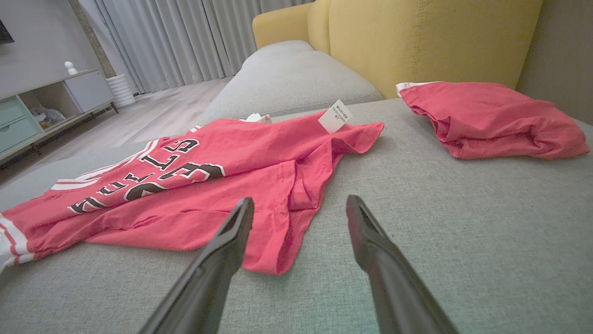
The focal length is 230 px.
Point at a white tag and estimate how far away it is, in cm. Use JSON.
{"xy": [336, 116], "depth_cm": 26.4}
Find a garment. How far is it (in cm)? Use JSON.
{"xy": [264, 161], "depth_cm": 24.7}
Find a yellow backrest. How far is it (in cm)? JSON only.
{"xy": [417, 41], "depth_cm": 50.8}
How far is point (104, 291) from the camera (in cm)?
18.1
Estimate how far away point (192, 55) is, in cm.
335.6
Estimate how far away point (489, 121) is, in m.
0.224
